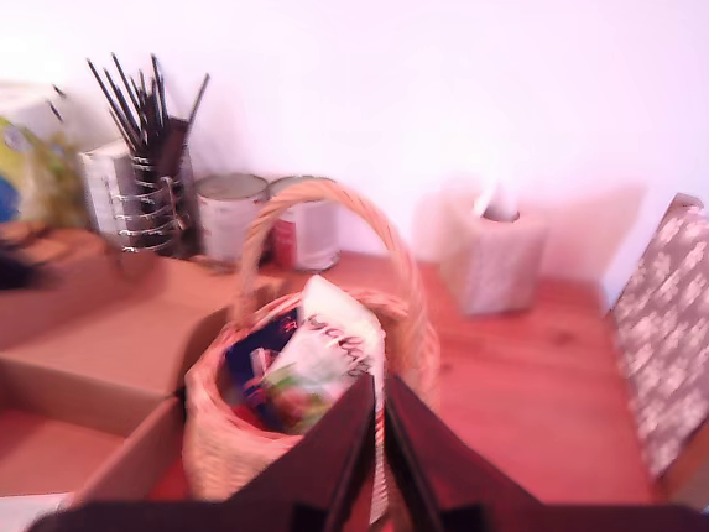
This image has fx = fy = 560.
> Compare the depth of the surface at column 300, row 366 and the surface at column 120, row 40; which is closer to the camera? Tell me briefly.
Looks like the surface at column 300, row 366.
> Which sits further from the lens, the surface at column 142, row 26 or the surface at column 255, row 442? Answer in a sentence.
The surface at column 142, row 26 is the farther one.
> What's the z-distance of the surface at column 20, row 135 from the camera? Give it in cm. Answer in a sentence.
It's about 79.5 cm away.
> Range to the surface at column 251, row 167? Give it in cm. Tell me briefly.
Looks like 87.6 cm.
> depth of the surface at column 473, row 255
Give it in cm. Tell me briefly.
70.0 cm.
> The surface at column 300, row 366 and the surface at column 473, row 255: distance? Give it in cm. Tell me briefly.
Looks like 35.1 cm.
